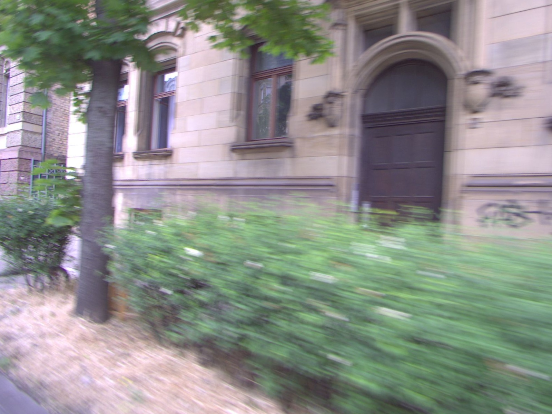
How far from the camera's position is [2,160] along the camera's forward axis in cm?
1209

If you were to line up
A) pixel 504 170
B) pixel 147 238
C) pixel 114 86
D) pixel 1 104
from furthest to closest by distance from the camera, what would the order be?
1. pixel 1 104
2. pixel 504 170
3. pixel 114 86
4. pixel 147 238

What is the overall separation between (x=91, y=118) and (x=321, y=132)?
3.18m

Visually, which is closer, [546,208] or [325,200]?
[546,208]

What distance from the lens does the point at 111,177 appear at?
3.21 m

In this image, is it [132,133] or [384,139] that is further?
[132,133]

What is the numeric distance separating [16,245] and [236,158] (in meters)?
3.48

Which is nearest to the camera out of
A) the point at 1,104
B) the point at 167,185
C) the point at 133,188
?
the point at 167,185

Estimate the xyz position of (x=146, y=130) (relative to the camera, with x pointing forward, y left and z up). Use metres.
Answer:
(8.12, 2.97, 1.70)

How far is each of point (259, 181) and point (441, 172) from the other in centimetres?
286

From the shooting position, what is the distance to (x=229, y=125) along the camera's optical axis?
20.9ft

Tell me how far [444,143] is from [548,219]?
5.19 ft

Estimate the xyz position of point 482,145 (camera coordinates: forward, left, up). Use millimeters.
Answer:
(4015, -2511, 719)

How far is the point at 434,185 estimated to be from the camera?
4.62 m

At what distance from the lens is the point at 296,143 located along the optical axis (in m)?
5.51

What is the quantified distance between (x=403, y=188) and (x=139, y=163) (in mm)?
5787

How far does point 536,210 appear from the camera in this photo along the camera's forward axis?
3.58 metres

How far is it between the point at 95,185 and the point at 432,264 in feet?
13.6

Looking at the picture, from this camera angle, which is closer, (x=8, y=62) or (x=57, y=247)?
(x=8, y=62)

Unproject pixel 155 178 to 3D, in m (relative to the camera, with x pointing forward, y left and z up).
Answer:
(7.54, 2.58, 0.58)

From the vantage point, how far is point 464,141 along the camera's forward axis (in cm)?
412

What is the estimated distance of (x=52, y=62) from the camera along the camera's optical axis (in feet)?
9.68

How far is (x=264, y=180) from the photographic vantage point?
586cm
